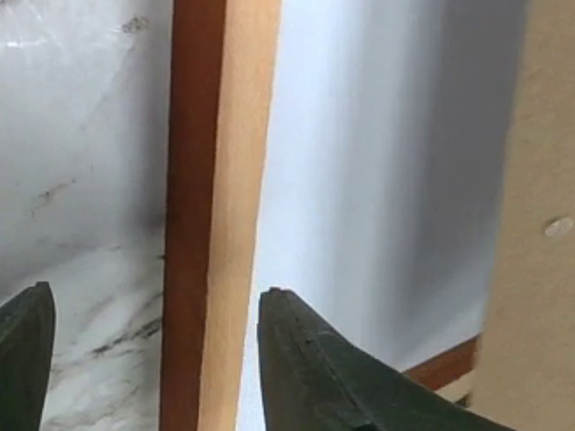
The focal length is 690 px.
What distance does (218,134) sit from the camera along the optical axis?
0.146 m

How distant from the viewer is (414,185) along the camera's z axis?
0.239 metres

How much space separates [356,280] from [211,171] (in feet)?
0.340

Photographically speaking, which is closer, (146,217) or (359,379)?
(359,379)

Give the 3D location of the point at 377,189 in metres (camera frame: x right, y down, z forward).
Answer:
(0.028, -0.008, 0.226)

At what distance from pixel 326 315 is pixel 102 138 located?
11.6 cm

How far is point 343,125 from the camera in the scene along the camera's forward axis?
0.664 ft

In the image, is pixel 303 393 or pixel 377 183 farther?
pixel 377 183

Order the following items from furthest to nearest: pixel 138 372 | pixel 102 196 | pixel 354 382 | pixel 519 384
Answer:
pixel 519 384 > pixel 138 372 > pixel 102 196 > pixel 354 382

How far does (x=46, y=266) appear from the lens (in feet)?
0.504

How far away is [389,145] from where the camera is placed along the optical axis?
0.220 m

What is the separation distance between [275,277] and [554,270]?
76mm

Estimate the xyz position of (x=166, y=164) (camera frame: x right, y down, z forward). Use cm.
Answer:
(-2.9, -1.2, 16.5)

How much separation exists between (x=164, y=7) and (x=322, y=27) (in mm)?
49

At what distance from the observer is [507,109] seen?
0.846 ft

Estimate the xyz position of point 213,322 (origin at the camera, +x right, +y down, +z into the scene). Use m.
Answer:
(-0.019, 0.027, 0.172)

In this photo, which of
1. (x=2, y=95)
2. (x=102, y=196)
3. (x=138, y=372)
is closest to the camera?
(x=2, y=95)

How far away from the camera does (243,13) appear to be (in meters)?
0.136

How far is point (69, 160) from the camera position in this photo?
0.479ft

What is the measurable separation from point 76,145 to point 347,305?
0.421 ft

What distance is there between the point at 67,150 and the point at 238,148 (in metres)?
0.037

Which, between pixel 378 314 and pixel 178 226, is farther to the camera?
pixel 378 314

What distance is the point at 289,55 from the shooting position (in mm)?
176
